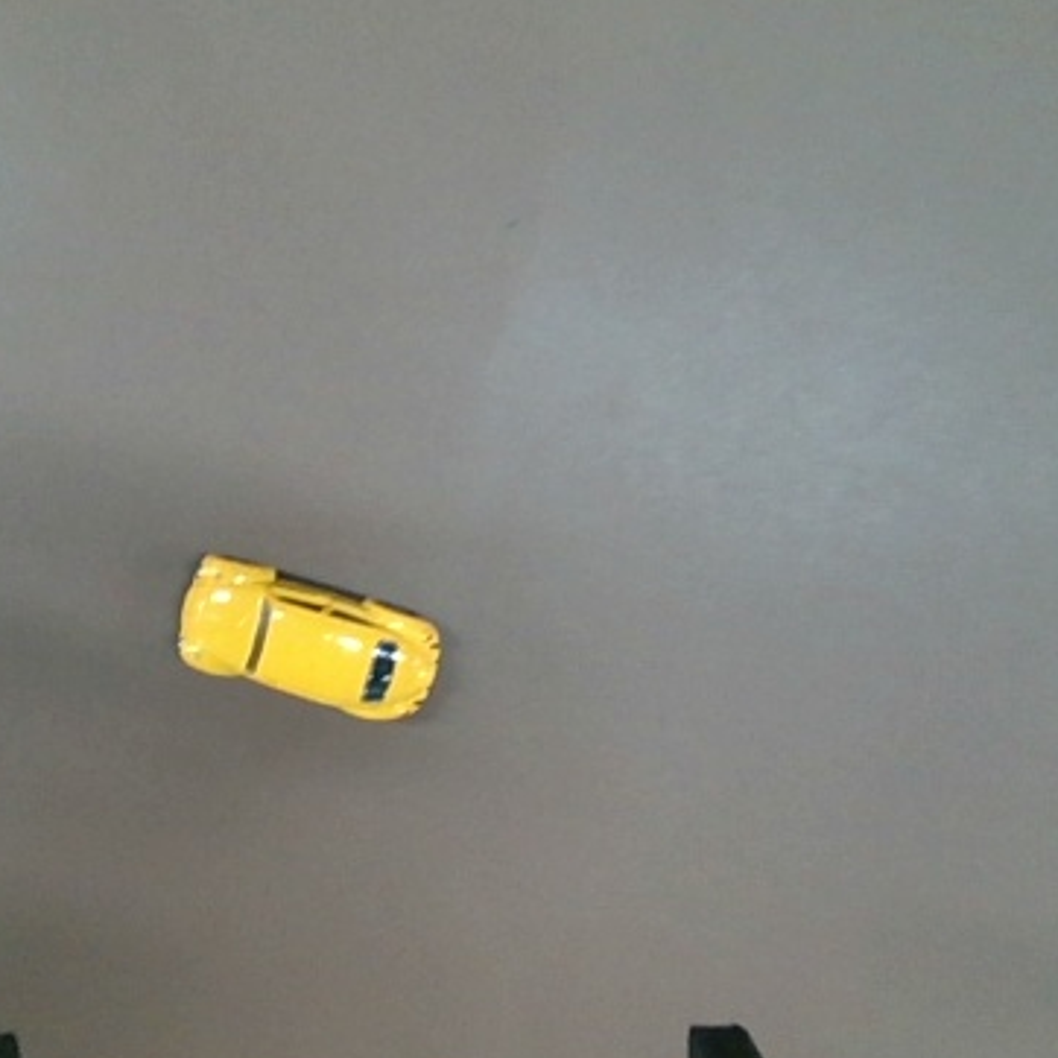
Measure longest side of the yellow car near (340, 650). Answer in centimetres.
10.1 centimetres
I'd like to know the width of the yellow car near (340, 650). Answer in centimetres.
4.4 centimetres
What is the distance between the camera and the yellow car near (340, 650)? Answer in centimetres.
43.4 centimetres
